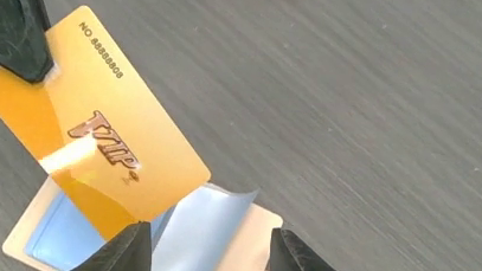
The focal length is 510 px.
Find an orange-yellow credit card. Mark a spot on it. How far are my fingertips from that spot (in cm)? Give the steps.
Where the fingertips would meet: pixel (205, 238), depth: about 14.9 cm
Orange-yellow credit card: pixel (89, 120), depth: about 20.3 cm
Ahead = object depth - fingertip depth = 20.3 - 14.9 = 5.4 cm
Right of the fingertips: about -4.7 cm
Down from the fingertips: about -4.1 cm
Total distance = sqrt(ahead^2 + right^2 + down^2) = sqrt(5.4^2 + (-4.7)^2 + (-4.1)^2) = 8.2 cm
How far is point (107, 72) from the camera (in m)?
0.199
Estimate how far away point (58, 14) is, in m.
0.419
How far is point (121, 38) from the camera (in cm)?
41.7
